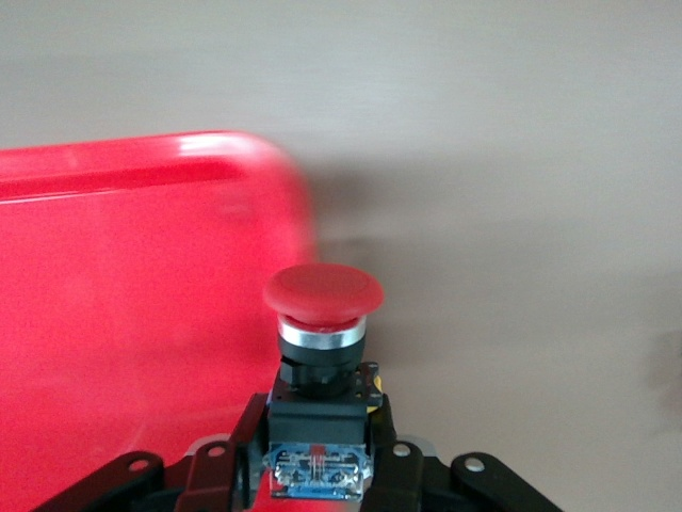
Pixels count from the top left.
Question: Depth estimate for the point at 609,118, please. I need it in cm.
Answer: 21.9

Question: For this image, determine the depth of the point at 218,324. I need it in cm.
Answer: 23.8

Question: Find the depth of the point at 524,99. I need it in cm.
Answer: 21.4

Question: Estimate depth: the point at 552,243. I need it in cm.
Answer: 23.6

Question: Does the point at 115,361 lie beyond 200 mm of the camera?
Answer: Yep

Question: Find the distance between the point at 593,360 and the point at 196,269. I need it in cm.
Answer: 24.7

